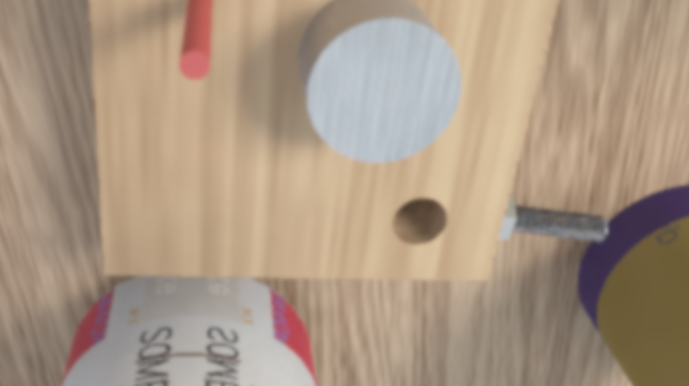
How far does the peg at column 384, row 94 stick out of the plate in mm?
21 millimetres
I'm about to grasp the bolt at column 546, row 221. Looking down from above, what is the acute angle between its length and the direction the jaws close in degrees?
12 deg
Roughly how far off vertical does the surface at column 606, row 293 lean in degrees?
1 deg
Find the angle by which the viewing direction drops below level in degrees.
58 deg
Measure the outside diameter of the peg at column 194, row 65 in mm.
5 millimetres
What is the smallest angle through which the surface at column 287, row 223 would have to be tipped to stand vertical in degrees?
90 deg
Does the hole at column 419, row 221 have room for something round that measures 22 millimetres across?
Nope
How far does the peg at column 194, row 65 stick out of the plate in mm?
40 millimetres
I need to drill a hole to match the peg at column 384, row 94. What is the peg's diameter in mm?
31 millimetres
